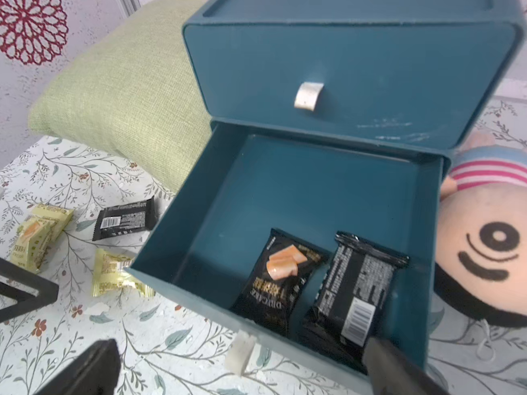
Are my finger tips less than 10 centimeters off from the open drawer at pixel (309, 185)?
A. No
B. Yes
A
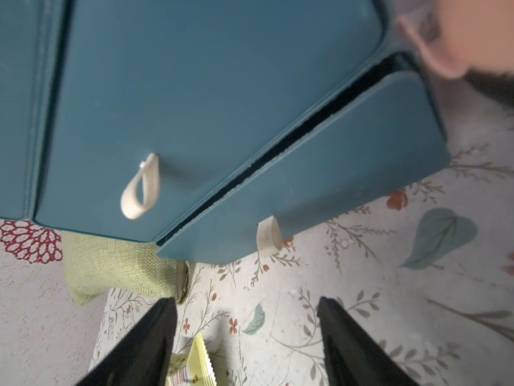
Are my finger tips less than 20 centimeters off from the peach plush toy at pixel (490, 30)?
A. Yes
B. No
A
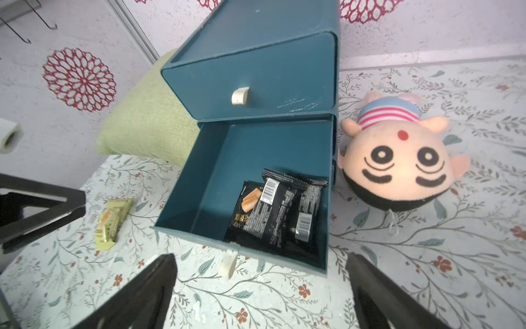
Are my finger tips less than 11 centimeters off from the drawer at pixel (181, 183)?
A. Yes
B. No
B
